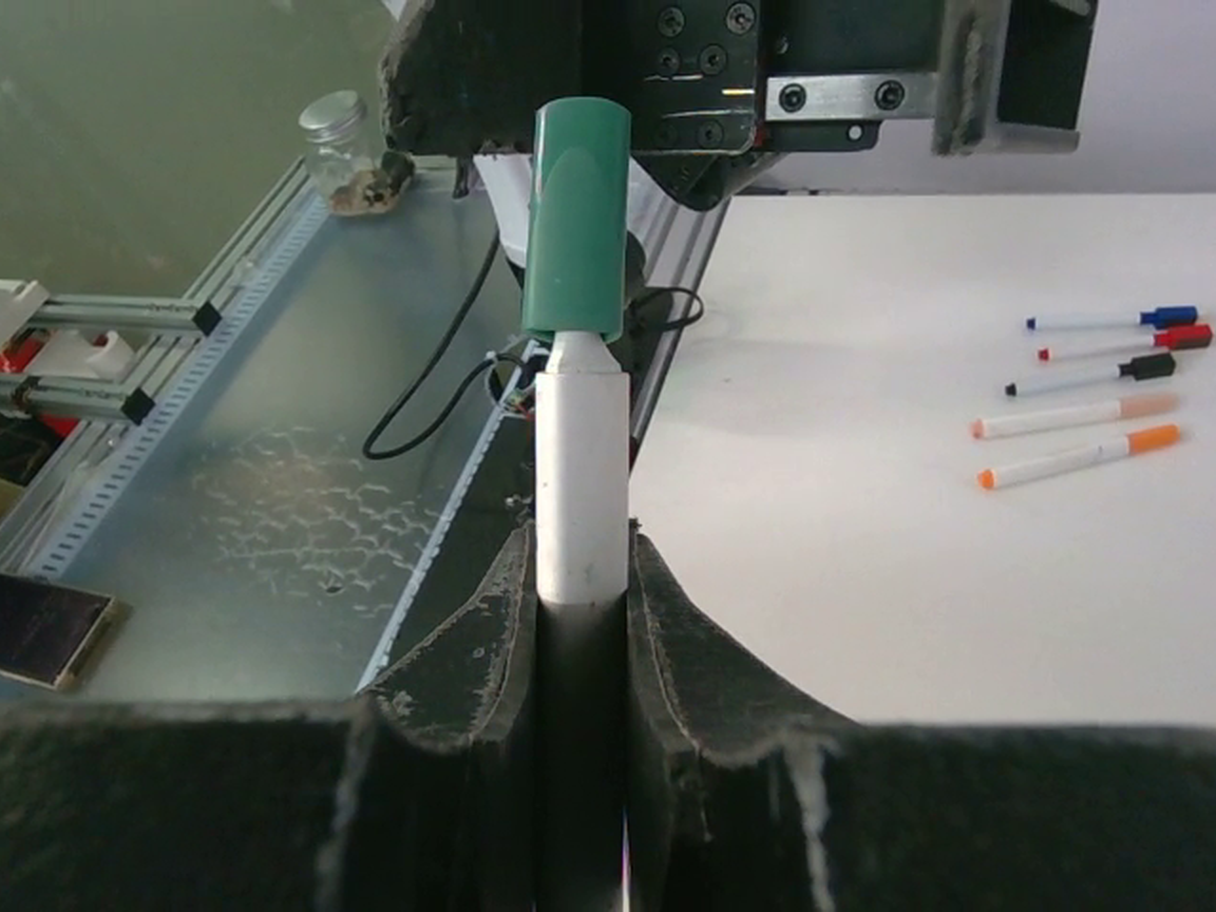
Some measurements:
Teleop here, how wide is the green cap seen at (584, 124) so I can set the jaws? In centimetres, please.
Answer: Probably around 1.2 centimetres.
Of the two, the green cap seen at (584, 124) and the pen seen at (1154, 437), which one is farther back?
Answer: The farther one is the pen.
